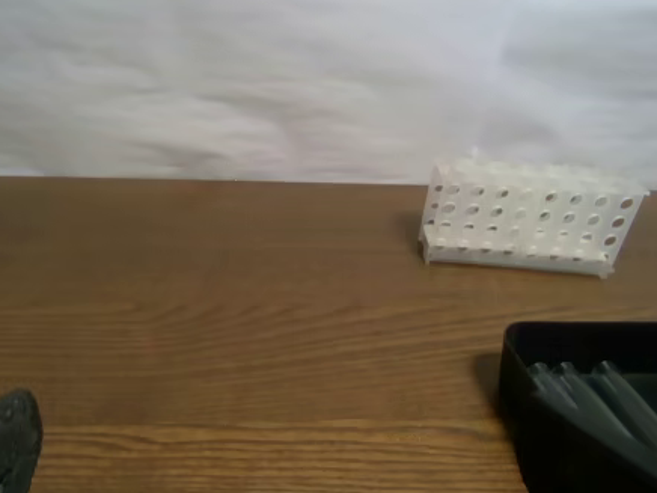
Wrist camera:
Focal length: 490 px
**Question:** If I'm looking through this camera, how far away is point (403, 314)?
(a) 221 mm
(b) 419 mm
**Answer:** (b)

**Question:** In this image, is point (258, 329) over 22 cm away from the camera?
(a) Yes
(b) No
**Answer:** (a)

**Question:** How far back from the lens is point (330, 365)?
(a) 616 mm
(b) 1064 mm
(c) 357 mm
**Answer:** (c)

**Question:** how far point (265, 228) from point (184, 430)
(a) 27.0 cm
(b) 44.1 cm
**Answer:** (a)

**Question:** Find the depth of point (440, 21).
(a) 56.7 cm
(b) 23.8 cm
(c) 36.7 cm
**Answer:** (a)

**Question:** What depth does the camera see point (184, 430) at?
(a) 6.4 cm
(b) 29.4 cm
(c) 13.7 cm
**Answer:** (b)

